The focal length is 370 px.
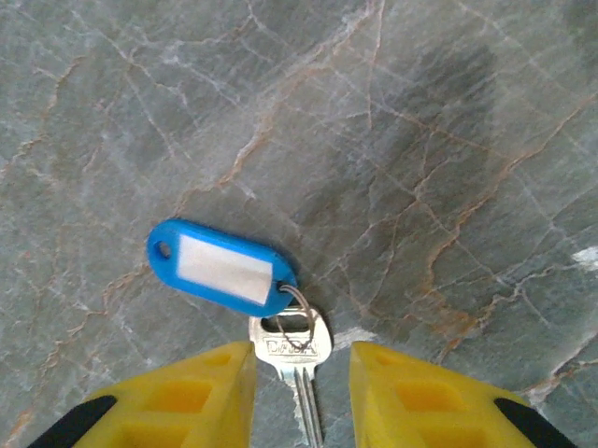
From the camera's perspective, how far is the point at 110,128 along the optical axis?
107 millimetres

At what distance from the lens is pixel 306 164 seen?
0.093 m

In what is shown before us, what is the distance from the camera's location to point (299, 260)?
0.101m

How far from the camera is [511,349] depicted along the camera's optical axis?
0.091 m

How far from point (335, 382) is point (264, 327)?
0.027 m

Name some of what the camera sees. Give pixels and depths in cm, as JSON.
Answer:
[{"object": "key", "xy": [297, 359], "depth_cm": 10.9}, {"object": "table", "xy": [448, 140], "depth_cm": 8.2}]

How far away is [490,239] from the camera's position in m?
0.085

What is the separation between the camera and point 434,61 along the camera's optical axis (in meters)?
0.078

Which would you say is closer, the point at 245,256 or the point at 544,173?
the point at 544,173

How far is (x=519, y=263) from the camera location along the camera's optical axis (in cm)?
8.5

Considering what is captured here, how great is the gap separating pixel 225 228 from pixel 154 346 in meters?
0.056

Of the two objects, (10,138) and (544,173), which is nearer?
(544,173)

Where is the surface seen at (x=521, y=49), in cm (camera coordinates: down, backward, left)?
(-3.5, -7.3, -4.4)

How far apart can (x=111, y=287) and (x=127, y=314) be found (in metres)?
0.011

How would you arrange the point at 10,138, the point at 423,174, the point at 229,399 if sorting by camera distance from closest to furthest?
the point at 229,399 → the point at 423,174 → the point at 10,138

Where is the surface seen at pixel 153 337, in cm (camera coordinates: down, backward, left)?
(4.1, -12.6, 5.2)

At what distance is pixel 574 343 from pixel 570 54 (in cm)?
6.5

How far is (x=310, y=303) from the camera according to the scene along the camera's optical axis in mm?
105
